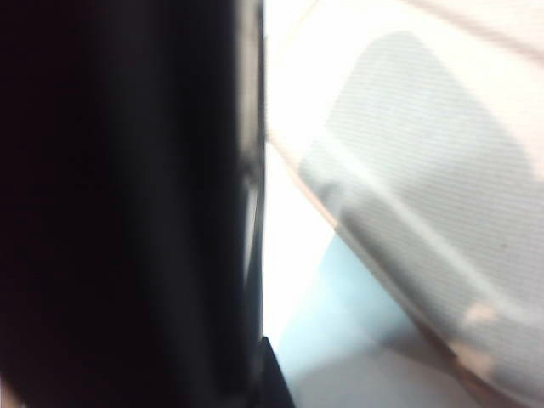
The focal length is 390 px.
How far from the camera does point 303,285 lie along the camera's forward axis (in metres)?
0.184

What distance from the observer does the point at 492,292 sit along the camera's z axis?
5.27 inches

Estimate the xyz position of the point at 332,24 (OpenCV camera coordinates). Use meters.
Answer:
(0.030, -0.096, 0.209)

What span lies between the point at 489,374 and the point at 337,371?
59mm

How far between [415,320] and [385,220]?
0.042 metres

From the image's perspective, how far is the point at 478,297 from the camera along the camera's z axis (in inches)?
5.35

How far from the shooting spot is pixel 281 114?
0.219 m

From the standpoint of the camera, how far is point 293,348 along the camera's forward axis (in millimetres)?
179

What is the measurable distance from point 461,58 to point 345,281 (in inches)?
4.13

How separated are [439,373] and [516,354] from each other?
1.03 inches

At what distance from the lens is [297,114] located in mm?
211

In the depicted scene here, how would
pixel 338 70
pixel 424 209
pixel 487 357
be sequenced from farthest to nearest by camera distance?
pixel 338 70, pixel 424 209, pixel 487 357

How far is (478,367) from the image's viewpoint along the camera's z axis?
0.431ft

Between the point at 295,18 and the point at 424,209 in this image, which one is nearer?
the point at 424,209

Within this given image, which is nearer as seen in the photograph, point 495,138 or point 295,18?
point 495,138

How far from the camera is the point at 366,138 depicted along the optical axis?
0.180 meters

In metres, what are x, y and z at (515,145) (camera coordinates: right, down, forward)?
(0.086, -0.020, 0.139)

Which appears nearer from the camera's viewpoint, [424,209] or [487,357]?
[487,357]

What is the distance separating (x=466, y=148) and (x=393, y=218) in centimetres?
3.9

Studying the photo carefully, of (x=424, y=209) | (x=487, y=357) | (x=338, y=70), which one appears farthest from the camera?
(x=338, y=70)

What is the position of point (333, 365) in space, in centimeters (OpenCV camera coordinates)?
(2.4, 6.9, 16.5)

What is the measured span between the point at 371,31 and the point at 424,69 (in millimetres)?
39

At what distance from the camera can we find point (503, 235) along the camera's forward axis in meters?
0.136
